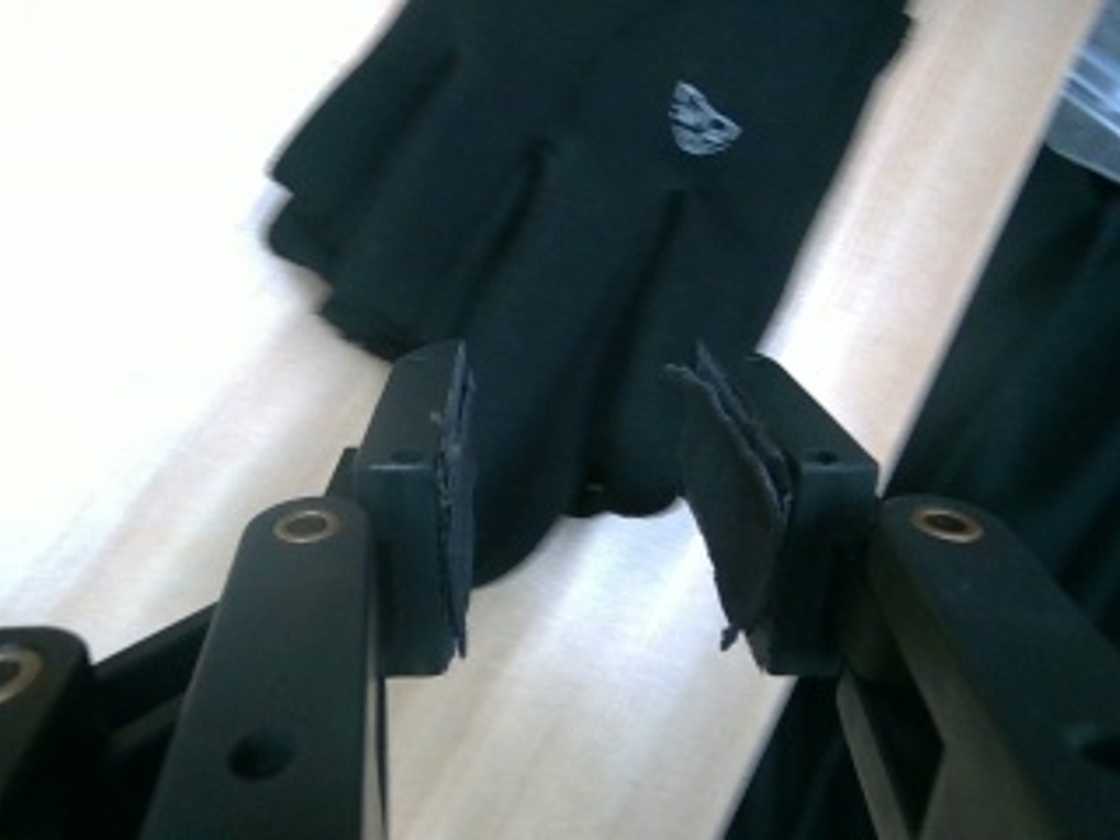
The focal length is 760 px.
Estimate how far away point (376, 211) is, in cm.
15.5
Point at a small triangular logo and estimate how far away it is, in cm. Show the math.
Position in the image: (705, 131)
Endpoints: (673, 104), (723, 149)
Apparent size = √((723 − 673)² + (149 − 104)²) = 67 px
Physical size ≈ 1.5 cm
Distance = focal length × physical size / apparent size = 760 × 1.5 / 67 = 17.0 cm
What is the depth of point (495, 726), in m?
0.15
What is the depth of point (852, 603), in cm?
8.2
